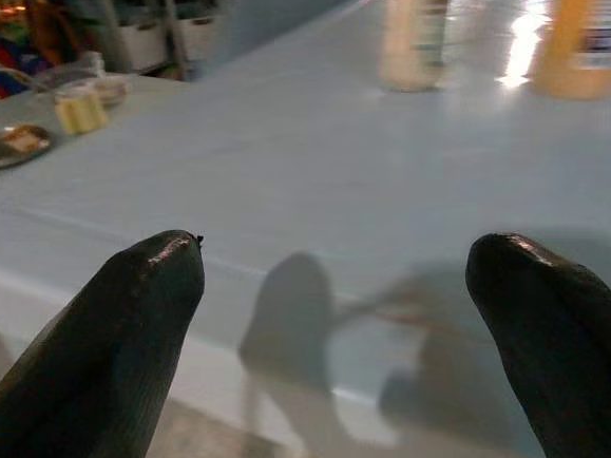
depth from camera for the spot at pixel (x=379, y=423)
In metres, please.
0.121 m.
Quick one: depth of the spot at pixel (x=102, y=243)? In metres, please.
0.182 m.
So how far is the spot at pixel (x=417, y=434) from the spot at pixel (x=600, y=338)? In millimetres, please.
64 mm.
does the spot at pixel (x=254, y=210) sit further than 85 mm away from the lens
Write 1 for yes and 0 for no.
1
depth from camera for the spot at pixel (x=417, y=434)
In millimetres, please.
114 mm.
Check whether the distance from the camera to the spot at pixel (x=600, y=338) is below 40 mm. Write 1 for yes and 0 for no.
0
